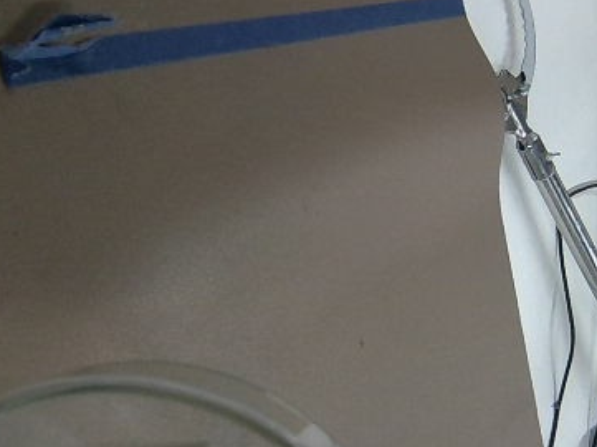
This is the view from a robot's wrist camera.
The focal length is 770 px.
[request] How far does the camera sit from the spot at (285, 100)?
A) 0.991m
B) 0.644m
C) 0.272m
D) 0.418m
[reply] C
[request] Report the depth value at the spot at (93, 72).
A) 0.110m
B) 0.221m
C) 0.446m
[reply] B
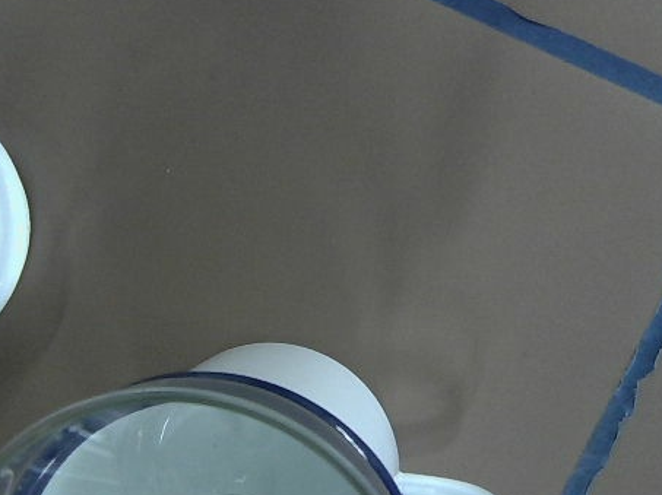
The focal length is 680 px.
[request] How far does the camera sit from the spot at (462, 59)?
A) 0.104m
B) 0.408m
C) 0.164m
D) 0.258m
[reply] D
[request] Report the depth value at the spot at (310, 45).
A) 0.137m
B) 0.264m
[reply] B
